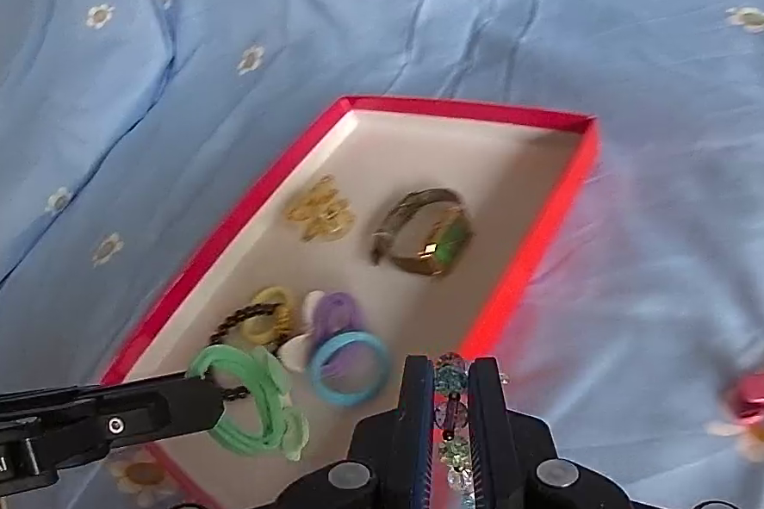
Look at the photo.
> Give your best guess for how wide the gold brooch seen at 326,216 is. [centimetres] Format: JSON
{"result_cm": 4}
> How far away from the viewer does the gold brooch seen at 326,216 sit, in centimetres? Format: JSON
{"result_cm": 33}
